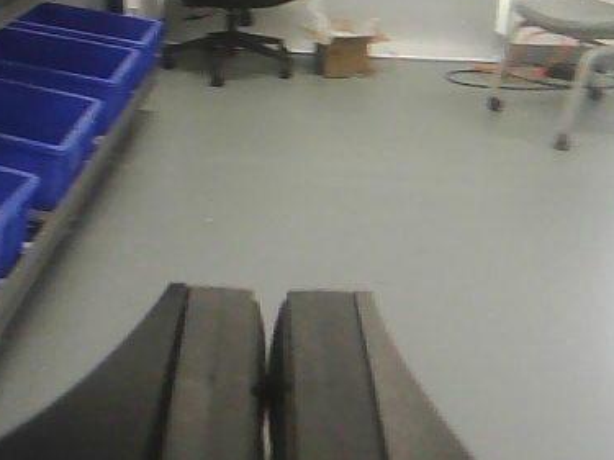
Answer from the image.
camera proximity the surface at (x=79, y=77) vs the surface at (x=518, y=5):
The surface at (x=79, y=77)
Euclidean distance the surface at (x=577, y=197) to the surface at (x=79, y=77):
5.0 feet
the surface at (x=485, y=90) depth:
11.5 feet
the surface at (x=444, y=82) camera distance:
11.8 feet
range the surface at (x=485, y=90) to the surface at (x=518, y=5):
1.7 feet
